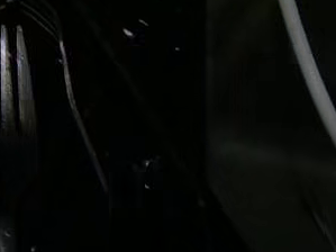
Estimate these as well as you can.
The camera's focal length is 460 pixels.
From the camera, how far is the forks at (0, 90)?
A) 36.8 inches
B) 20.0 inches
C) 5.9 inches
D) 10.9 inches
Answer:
C
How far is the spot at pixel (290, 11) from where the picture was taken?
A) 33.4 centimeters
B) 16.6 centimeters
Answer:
A
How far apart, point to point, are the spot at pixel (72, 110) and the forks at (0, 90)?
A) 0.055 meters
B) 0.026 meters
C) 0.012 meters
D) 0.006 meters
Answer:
B
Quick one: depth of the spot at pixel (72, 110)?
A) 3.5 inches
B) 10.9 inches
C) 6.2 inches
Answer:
C
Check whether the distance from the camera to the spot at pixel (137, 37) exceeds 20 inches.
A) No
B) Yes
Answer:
A
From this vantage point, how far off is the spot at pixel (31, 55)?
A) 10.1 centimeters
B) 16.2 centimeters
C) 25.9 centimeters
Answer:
B
